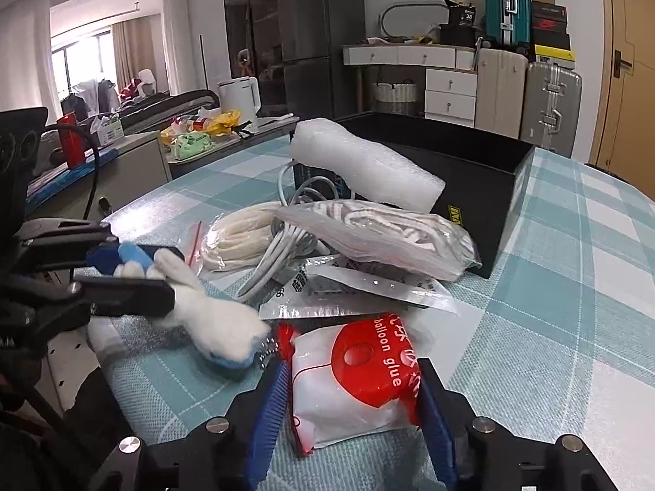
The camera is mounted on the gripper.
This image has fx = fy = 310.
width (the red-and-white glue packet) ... 49 millimetres.
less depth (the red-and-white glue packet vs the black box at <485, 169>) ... The red-and-white glue packet.
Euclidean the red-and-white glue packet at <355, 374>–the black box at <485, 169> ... 129 millimetres.
